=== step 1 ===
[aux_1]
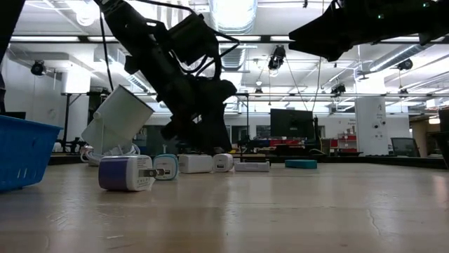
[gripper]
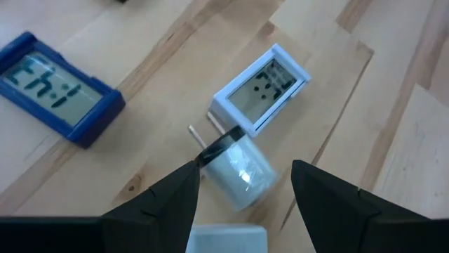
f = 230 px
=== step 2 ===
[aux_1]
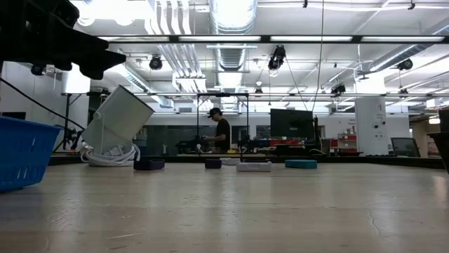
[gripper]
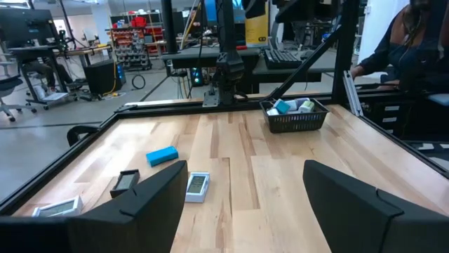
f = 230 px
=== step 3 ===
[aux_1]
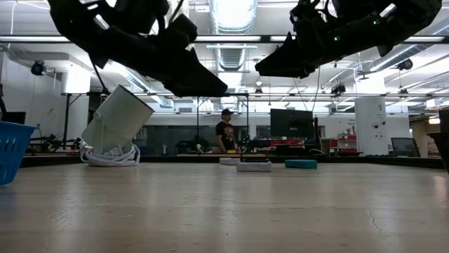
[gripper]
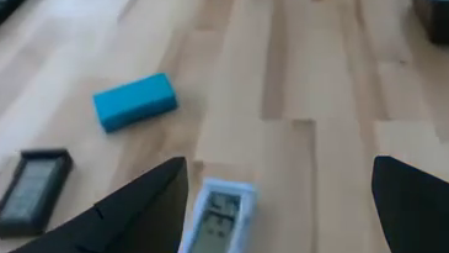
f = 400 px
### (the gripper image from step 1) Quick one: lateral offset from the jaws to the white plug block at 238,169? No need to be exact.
left by 4 millimetres

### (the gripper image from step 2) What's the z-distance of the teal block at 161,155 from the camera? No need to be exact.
484 millimetres

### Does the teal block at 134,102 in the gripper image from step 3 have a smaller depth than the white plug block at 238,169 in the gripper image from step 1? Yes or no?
no

